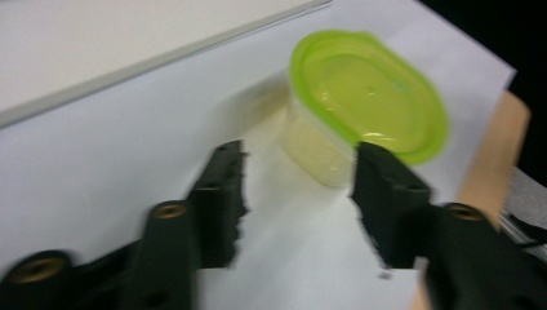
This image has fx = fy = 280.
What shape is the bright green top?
A rounded rectangle
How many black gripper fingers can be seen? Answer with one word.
Two
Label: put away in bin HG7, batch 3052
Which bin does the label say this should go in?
It should go in bin HG7.
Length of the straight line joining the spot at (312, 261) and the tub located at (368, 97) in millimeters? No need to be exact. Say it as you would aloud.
One hundred five millimetres
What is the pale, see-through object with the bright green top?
A plastic tub
